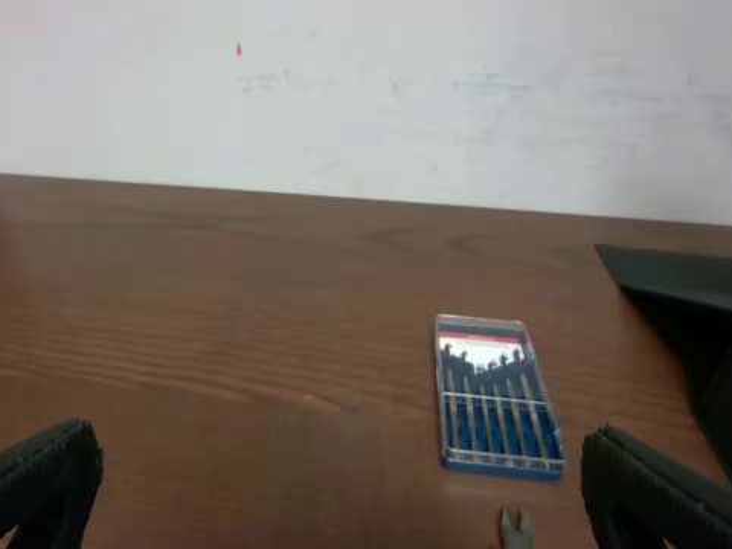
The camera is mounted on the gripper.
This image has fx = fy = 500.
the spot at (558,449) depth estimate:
29.1 cm.
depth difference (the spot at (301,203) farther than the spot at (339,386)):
26.2 cm.
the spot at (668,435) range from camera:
31.7 cm.
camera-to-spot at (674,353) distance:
38.8 cm.
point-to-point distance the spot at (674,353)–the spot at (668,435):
9.4 cm.
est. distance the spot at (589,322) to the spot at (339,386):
22.1 cm.
